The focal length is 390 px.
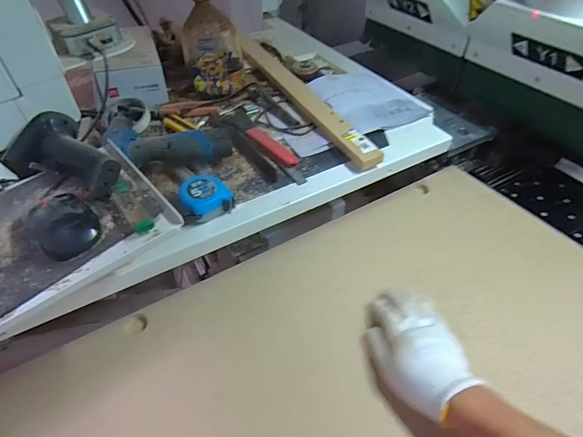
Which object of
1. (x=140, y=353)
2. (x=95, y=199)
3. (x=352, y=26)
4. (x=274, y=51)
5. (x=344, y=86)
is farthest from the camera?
(x=352, y=26)

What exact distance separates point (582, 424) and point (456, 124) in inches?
22.90

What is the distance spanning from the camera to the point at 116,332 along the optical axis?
567mm

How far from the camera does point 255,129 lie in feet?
2.322

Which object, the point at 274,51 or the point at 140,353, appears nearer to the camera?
the point at 140,353

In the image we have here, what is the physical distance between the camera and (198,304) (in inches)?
22.69

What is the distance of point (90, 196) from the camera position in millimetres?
448

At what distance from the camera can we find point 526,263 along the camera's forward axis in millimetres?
651

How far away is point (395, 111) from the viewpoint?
2.537ft

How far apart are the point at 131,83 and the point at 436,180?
25.08 inches

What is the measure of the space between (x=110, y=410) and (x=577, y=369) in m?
0.616

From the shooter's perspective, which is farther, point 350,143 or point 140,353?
point 350,143

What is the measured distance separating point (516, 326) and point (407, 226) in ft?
0.780

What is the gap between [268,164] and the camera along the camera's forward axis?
0.641m

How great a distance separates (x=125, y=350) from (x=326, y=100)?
0.571 m

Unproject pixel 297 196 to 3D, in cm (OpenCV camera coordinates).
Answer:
(0.9, -3.5, 61.3)

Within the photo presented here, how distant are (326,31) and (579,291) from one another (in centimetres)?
128.9

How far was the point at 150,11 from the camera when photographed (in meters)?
2.125

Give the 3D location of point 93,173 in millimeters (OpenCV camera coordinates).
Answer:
(-228, -52, 435)

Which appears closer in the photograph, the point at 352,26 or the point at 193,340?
the point at 193,340

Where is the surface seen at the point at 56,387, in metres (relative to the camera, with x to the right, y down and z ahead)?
(-0.310, 0.223, 0.499)

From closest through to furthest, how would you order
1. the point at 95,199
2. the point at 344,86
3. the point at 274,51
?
the point at 95,199 < the point at 344,86 < the point at 274,51

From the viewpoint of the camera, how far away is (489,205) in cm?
76.1
